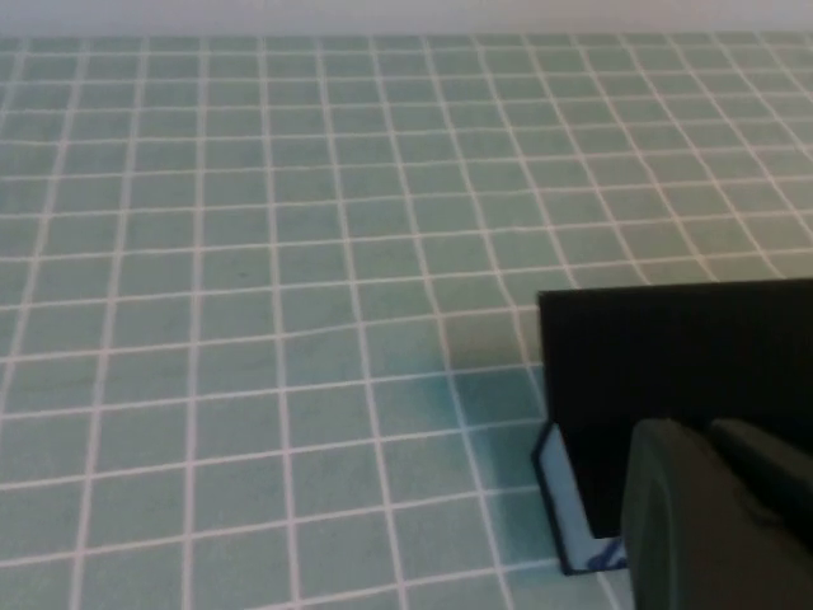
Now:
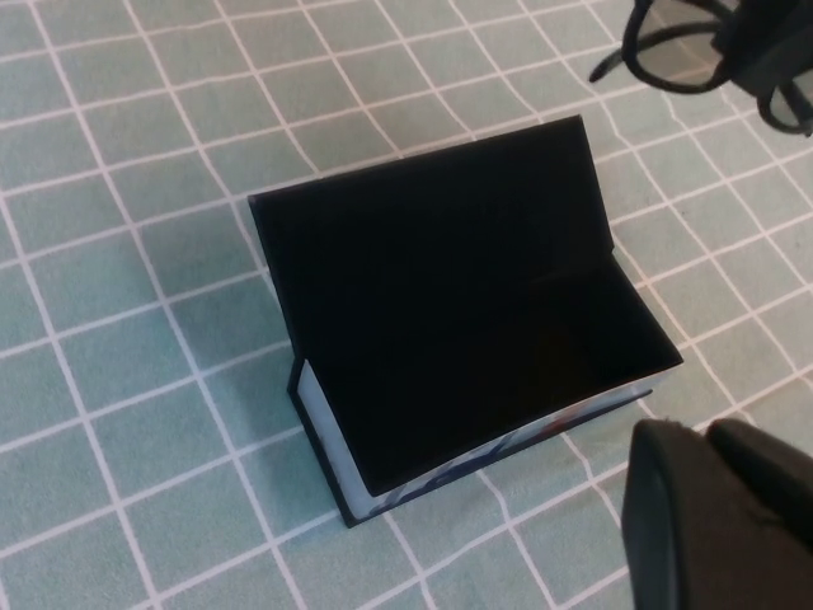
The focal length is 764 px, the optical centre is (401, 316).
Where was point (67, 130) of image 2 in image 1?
[407, 248]
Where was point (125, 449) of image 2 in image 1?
[401, 467]
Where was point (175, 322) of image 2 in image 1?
[455, 388]
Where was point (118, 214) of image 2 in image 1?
[431, 306]
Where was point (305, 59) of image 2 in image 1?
[591, 222]
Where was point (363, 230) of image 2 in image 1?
[618, 333]
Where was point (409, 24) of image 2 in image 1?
[686, 208]
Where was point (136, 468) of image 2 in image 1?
[406, 483]
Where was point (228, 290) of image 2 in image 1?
[498, 374]
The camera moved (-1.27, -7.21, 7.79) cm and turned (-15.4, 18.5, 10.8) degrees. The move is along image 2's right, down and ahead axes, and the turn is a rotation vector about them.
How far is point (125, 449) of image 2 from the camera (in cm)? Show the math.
Same point in image 1: (401, 467)
Lens distortion: small
Without the rotation = (401, 467) rotated by (15.4, -18.5, -10.8) degrees = (158, 283)
Disparity in y = 283 - 449 = -166 px
Pixels from centre = 283 - 316 = -33 px
Depth = (focal length * move down - pixels from centre * move ahead) / disparity = (764 * (-7.21) - (-33) * 7.79) / (-166) = (-5508.44 - (-257.07)) / (-166) = -5251.37 / (-166) = 31.6 cm
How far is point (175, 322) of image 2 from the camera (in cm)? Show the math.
Same point in image 1: (455, 388)
Lens distortion: small
Without the rotation = (455, 388) rotated by (15.4, -18.5, -10.8) degrees = (196, 192)
Disparity in y = 192 - 322 = -130 px
Pixels from centre = 192 - 316 = -124 px
Depth = (focal length * move down - pixels from centre * move ahead) / disparity = (764 * (-7.21) - (-124) * 7.79) / (-130) = (-5508.44 - (-965.96)) / (-130) = -4542.48 / (-130) = 34.9 cm
